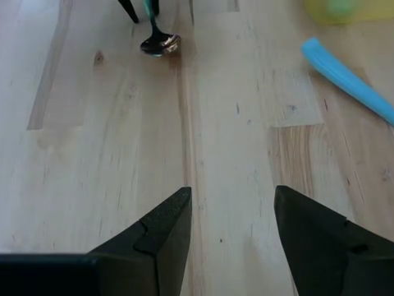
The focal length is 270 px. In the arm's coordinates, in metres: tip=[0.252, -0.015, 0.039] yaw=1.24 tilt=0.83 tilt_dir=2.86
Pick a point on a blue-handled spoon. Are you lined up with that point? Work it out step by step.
Blue-handled spoon: at (379, 111)
Spot straight below the gripper: (232, 225)
Error right in the image ≈ 0.104 m
Error up in the image ≈ 0.075 m
Image right, in the arm's axes = (cos(yaw), sin(yaw)) = (cos(1.24), sin(1.24)) = (0.325, 0.946)
Image up, in the arm's axes = (-sin(yaw), cos(yaw)) = (-0.946, 0.325)
Move = error right · image right + error up · image up = 0.104 · (0.325, 0.946) + 0.075 · (-0.946, 0.325) = (-0.037, 0.123) m
Goal = tip + move = (0.252, -0.015) + (-0.037, 0.123) = (0.215, 0.108) m
Distance to move = √((-0.037)² + 0.123²) = 0.128 m
Lined up (within 0.02 m)? 0.128 ≥ 0.02, so no
